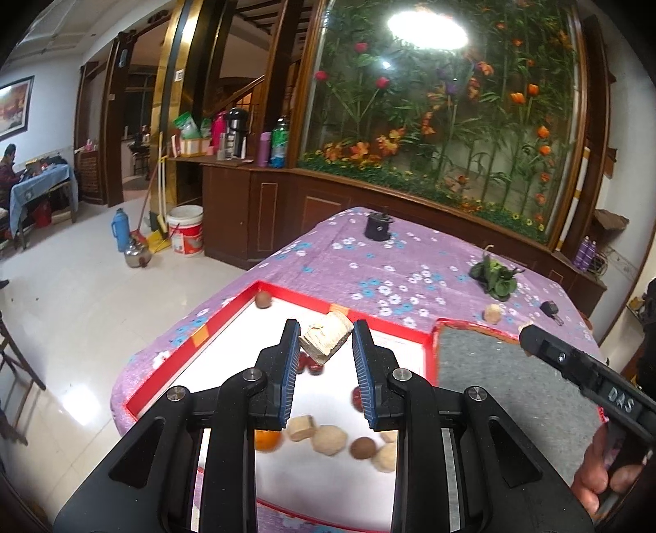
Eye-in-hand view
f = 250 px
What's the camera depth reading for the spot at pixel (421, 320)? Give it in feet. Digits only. 1.3
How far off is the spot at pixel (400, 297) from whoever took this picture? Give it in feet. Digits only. 1.4
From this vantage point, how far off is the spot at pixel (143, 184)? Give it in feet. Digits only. 10.5
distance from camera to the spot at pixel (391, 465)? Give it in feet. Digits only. 0.5
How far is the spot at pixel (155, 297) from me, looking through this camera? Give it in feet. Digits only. 4.4
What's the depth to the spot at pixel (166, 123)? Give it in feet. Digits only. 4.9
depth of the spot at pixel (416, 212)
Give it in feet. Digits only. 4.5
